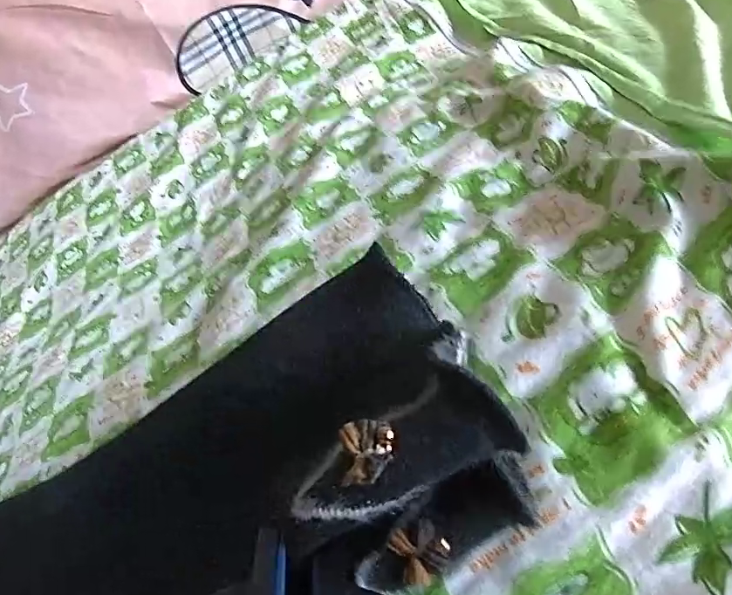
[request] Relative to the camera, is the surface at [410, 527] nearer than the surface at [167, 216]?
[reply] Yep
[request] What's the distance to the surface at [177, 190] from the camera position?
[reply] 18.8 in
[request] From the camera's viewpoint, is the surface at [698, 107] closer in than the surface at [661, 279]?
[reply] Nope
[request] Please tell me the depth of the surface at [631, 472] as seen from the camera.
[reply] 4.9 in
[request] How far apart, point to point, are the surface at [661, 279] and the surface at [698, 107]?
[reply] 5.9 in
